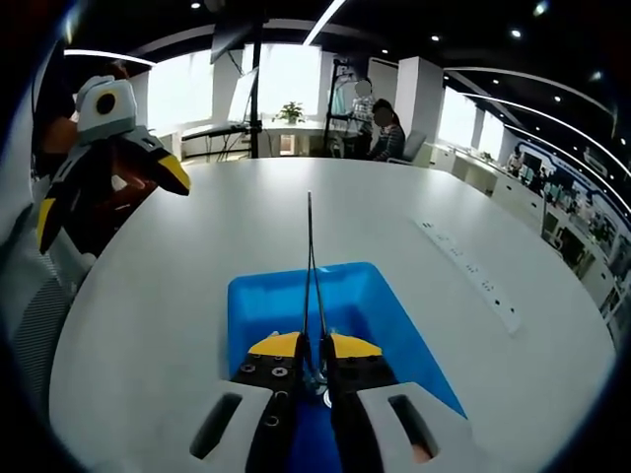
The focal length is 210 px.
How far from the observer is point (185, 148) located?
349.5 centimetres

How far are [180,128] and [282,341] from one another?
15.833 feet

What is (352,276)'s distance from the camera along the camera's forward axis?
0.576 feet

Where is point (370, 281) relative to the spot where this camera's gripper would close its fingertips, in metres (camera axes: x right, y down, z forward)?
(0.042, -0.027, 0.046)

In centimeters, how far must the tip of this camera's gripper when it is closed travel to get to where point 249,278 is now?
6.8

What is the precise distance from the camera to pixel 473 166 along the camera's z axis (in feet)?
7.24

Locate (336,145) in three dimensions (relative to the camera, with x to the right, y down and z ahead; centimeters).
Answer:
(22.1, -105.2, 210.8)

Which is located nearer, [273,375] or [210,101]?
[273,375]

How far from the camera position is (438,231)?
1.126ft

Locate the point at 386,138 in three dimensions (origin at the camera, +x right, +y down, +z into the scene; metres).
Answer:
(0.697, -1.019, 1.802)

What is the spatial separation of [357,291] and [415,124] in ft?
13.75

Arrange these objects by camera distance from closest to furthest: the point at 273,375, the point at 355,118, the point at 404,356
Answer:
the point at 273,375 → the point at 404,356 → the point at 355,118

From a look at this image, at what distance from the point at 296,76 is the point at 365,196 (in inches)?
160.65

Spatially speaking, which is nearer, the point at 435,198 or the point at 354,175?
the point at 435,198

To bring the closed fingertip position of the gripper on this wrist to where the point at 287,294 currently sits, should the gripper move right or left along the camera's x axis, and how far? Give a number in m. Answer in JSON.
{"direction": "left", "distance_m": 0.028}

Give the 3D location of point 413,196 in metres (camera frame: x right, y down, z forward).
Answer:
(0.244, -0.112, 0.475)

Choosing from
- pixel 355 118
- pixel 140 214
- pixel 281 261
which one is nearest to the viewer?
pixel 281 261

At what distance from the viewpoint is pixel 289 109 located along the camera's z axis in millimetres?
2622

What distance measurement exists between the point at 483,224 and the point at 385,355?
46.9 cm

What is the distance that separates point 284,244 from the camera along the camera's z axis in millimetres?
274

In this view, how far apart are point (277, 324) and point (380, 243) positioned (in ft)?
0.62

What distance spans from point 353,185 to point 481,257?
33.1cm

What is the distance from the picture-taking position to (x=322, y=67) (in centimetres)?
305.9

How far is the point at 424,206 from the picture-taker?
0.43m

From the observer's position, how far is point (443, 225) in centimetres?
36.4

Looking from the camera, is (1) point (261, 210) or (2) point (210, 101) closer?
(1) point (261, 210)

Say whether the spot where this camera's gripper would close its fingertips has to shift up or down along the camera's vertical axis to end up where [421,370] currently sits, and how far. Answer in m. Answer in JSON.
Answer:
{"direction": "down", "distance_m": 0.023}
